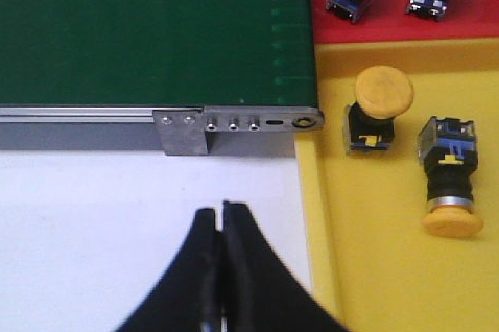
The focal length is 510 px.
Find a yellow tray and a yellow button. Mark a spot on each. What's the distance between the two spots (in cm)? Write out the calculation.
Yellow tray: at (435, 301), depth ~ 34.0 cm
Yellow button: at (384, 91), depth ~ 33.2 cm
Difference in the image plane ~ 14.2 cm
Depth difference = 34.0 - 33.2 = 0.8 cm
Distance = sqrt(difference in the image plane**2 + depth difference**2) = sqrt(14.2**2 + 0.8**2) = 14.2 cm
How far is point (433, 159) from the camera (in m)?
0.356
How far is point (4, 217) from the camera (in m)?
0.384
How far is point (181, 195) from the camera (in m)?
0.387
